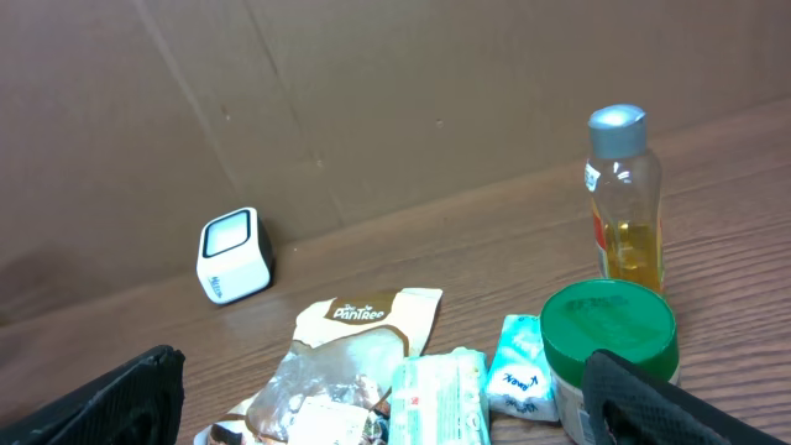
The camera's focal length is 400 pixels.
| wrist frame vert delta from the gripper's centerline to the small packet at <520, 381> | Down: 13.3 cm |
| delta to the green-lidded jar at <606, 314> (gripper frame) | Right: 11.4 cm, then down: 6.3 cm, then forward: 10.3 cm |
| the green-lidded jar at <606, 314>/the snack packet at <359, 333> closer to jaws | The green-lidded jar |
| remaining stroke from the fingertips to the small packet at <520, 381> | 12.3 cm |
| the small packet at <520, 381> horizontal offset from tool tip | Right: 8.4 cm |
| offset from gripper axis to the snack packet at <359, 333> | Left: 3.2 cm, then down: 17.8 cm |
